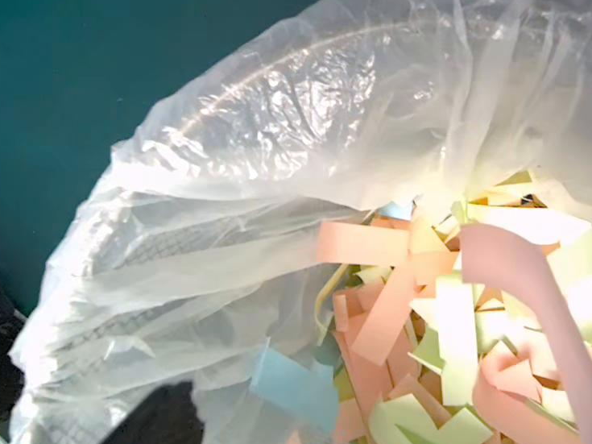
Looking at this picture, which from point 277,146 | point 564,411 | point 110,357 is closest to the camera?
point 277,146

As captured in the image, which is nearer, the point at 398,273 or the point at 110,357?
the point at 110,357

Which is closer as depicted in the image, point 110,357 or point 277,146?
point 277,146

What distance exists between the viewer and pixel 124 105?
20.63 inches

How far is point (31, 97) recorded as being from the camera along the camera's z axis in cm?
57.0

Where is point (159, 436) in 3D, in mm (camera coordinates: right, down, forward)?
(-19, 28, 92)

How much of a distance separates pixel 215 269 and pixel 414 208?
14.5 centimetres

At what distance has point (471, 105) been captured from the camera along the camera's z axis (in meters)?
0.165

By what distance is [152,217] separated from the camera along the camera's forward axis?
0.184 m

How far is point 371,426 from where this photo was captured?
315mm

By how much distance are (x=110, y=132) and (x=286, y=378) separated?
327 millimetres

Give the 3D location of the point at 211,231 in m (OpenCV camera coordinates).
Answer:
(-0.028, 0.001, 0.208)

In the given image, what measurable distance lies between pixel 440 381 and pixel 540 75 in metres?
0.200

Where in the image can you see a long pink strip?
(559, 352)

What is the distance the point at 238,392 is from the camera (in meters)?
0.259

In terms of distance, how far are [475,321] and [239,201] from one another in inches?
6.33

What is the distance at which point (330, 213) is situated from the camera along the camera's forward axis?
285 millimetres

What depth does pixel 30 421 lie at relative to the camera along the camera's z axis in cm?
18.3
